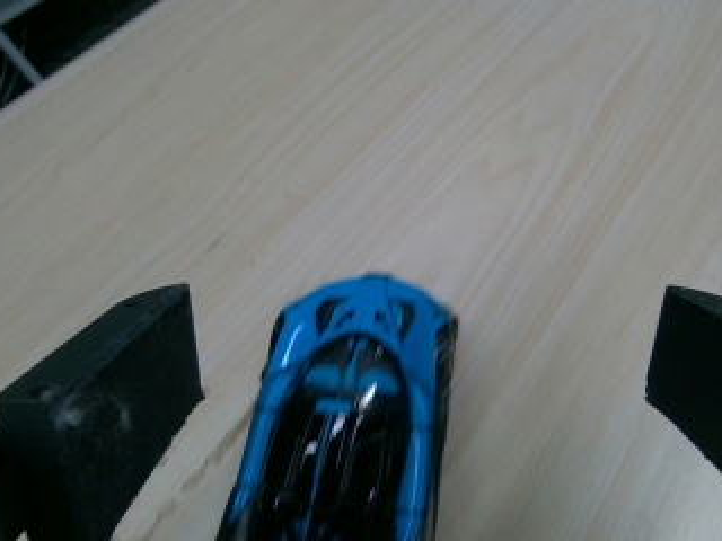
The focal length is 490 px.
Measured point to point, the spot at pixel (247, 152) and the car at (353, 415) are 0.19 m apart.
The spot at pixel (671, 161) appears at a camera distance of 0.22 m.
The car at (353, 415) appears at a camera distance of 0.15 m.
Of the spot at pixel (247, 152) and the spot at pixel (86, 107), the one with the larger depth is the spot at pixel (86, 107).
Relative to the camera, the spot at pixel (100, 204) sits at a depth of 0.29 m.
